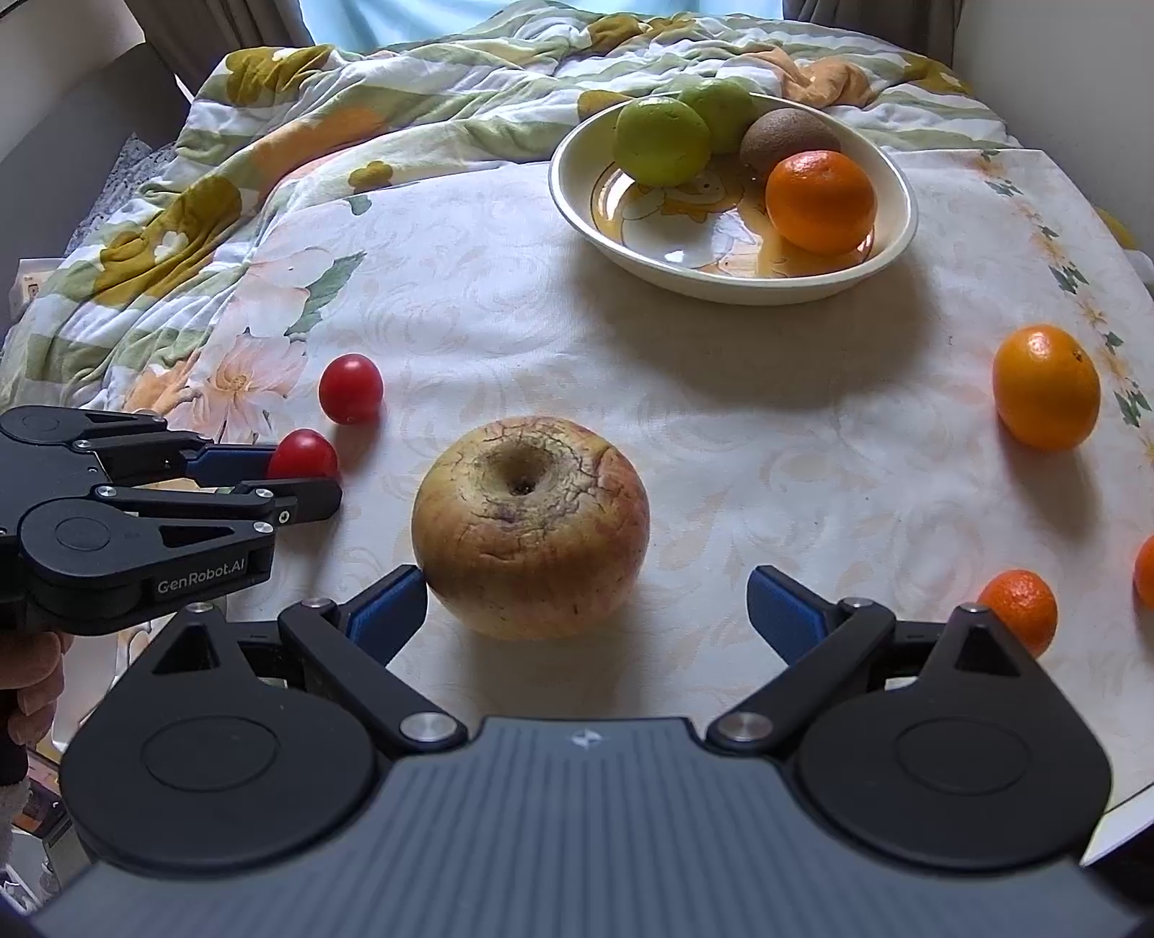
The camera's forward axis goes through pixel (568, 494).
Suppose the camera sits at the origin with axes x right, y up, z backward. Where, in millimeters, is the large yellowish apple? (-13, -21, -133)
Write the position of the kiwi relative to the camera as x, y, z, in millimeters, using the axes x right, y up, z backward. (108, 162, -241)
